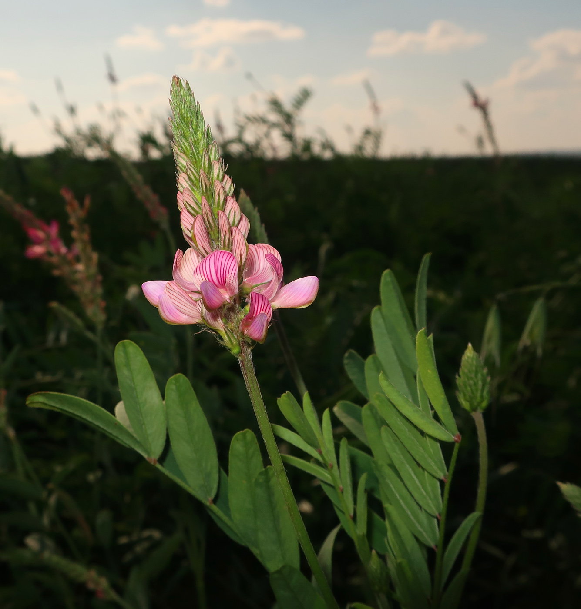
is the sainfoin flower head at (218, 245) further away than 10 centimetres from cam
yes
distance camera the green leaflet at (191, 438)
No need to be exact.
16 centimetres
What's the camera's distance to the pale pink wing petal at (297, 293)? No need to be exact.
15 centimetres
Distance of the unopened green flower bud from the lens? No need to be exact.
16 centimetres
How far into the scene is the hairy green stem at (480, 488), counting from the camera? No need to be exact.
16 centimetres
Which is farther out, point (208, 193) or point (414, 486)?
point (414, 486)
